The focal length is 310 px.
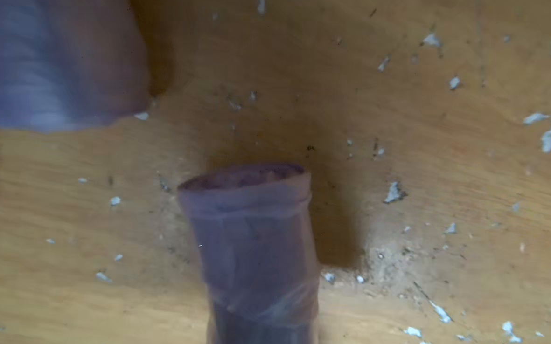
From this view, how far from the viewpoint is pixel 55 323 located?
125mm

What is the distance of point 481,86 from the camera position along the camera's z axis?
0.10 m

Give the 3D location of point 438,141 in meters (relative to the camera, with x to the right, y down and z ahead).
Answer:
(0.057, -0.010, 0.106)

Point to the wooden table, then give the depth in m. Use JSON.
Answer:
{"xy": [470, 206], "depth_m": 0.112}

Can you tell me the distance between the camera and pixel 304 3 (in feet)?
0.32

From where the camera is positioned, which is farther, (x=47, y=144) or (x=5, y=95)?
(x=47, y=144)

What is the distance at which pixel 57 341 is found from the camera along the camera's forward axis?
12.7 centimetres

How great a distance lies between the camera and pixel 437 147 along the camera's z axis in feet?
0.35

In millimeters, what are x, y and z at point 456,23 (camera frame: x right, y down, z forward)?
(56, -43, 97)

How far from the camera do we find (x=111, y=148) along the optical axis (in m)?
0.11

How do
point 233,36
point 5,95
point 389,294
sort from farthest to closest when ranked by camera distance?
point 389,294, point 233,36, point 5,95

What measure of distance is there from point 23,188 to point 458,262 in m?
0.16

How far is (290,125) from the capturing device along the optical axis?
105 millimetres

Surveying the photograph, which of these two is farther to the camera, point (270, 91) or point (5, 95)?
point (270, 91)

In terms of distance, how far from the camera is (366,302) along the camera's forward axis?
0.402 ft

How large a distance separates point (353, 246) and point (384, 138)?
0.129 feet
